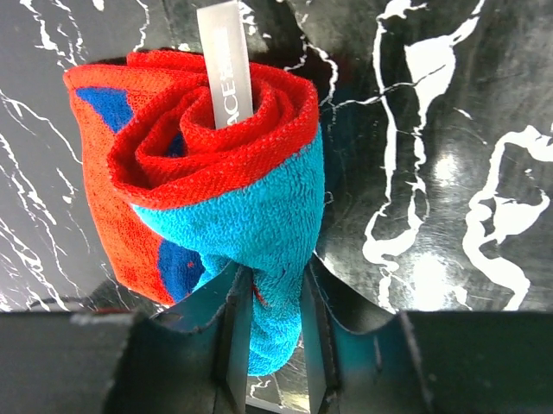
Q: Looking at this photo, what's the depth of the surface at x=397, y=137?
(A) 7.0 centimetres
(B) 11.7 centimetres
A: B
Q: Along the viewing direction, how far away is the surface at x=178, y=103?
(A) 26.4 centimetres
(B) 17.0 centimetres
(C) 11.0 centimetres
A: C
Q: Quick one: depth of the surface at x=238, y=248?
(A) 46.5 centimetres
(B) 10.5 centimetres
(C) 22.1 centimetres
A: B
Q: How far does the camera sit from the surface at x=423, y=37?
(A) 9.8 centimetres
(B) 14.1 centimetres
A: A
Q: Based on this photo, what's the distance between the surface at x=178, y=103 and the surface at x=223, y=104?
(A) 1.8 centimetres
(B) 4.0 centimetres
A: A
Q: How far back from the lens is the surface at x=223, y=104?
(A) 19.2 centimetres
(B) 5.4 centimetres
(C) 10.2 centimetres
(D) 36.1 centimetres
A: C
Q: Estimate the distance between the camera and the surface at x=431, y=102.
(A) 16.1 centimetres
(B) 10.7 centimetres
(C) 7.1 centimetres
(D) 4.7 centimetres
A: B
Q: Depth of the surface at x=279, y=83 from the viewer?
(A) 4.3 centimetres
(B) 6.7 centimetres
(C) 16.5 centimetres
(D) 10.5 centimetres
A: D
